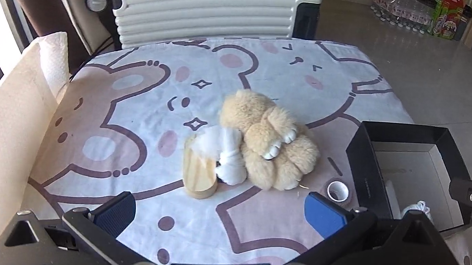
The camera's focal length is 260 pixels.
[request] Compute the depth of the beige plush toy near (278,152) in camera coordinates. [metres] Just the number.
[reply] 0.319
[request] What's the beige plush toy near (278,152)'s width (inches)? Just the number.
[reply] 3.1
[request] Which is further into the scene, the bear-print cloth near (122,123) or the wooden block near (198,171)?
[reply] bear-print cloth
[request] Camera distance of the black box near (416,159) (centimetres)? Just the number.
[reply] 35.5
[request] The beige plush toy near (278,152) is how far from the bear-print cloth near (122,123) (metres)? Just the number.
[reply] 0.265
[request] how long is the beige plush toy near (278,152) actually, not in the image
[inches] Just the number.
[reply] 5.7
